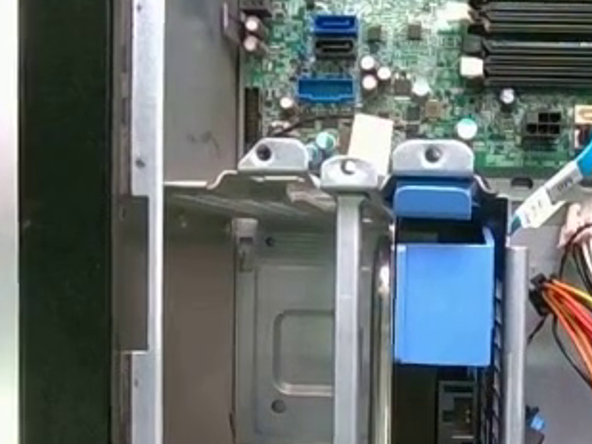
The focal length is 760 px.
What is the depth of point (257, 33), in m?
0.295
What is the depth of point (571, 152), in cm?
30.2
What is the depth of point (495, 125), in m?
0.301
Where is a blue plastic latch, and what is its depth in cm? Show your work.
Position in the image: (447, 282)
Opposite edges: (443, 245), (443, 364)
Apparent span = 364 - 245 = 119 px
True span ≈ 2.6 cm
Distance = focal length × true span / apparent span = 760 × 2.6 / 119 = 16.6 cm
